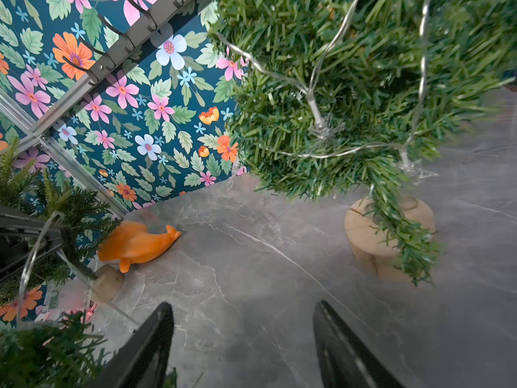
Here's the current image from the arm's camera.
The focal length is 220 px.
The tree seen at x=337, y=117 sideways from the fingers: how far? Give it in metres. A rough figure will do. 0.07 to the right
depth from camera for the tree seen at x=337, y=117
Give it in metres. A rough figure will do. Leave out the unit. 0.15
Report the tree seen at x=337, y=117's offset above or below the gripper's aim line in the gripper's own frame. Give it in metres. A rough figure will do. 0.06 up
